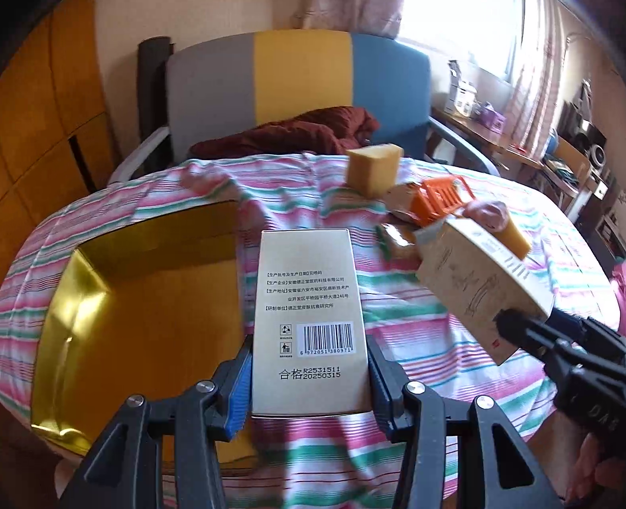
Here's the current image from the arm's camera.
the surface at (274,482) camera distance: 12.5 cm.
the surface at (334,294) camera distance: 11.3 cm.
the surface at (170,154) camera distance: 88.2 cm.
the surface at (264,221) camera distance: 29.9 cm.
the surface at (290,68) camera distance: 73.9 cm.
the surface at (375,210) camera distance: 35.3 cm.
